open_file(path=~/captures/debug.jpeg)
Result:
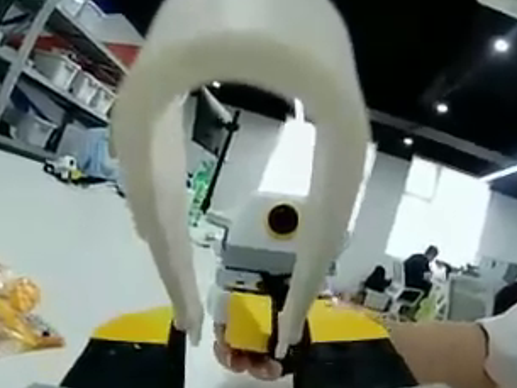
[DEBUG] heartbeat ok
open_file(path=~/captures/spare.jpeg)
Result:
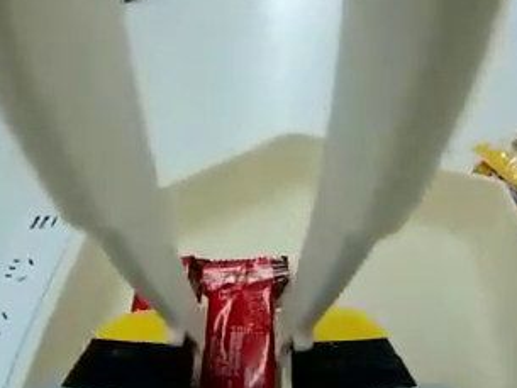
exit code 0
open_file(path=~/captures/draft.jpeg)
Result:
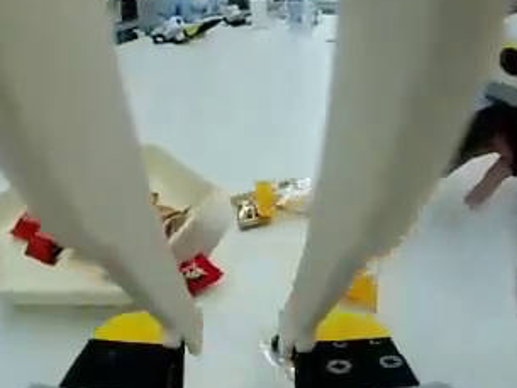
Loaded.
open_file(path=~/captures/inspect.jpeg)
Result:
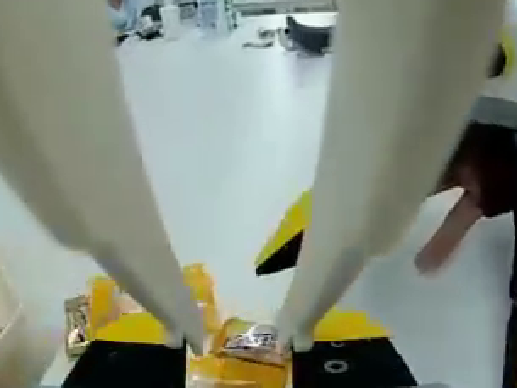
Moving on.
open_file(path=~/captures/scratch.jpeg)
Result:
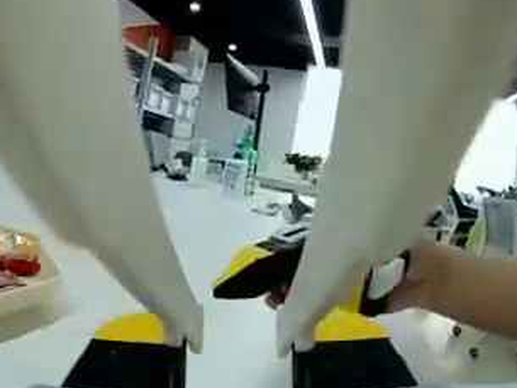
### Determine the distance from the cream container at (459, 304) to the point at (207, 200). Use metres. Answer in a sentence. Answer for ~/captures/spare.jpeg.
Going straight from the cream container at (459, 304) to the point at (207, 200) covers 0.13m.

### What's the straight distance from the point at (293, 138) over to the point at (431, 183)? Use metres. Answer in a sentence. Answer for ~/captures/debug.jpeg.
In the real scene, the point at (293, 138) and the point at (431, 183) are separated by 2.35m, point to point.

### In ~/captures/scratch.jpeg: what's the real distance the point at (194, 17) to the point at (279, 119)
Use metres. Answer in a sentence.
The point at (194, 17) and the point at (279, 119) are 1.91m apart.

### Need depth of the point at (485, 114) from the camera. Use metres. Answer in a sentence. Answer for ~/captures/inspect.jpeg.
The photo places the point at (485, 114) at a depth of 0.14m.

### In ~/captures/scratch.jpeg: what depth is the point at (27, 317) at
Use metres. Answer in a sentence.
Seen from the camera, the point at (27, 317) lies at a depth of 0.23m.

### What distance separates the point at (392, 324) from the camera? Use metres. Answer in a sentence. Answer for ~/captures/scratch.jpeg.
The distance from the camera to the point at (392, 324) is 0.38m.

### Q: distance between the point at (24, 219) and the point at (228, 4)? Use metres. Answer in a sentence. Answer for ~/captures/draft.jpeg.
As the crow flies, the point at (24, 219) to the point at (228, 4) is 1.49m.

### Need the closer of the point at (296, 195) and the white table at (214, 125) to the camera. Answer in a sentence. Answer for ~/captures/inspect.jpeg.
Depth-wise, of the point at (296, 195) and the white table at (214, 125), the nearer is the point at (296, 195).

